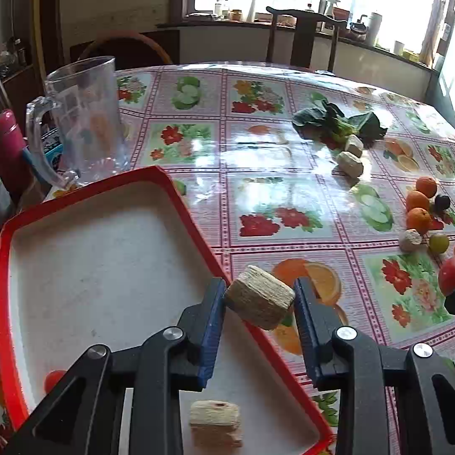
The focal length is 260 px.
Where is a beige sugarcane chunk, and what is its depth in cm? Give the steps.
Pixel: (260, 298)
Endpoints: (233, 281), (286, 316)
Span in the image = sqrt((286 - 233)^2 + (316 - 281)^2) = 64 px
Real span: about 2.8 cm
Distance = focal length * real span / span in the image = 260 * 2.8 / 64 = 11.4 cm
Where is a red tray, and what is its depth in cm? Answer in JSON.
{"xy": [110, 272], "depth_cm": 20.4}
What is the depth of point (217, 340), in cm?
8.9
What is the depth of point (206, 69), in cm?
43.5
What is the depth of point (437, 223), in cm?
30.6
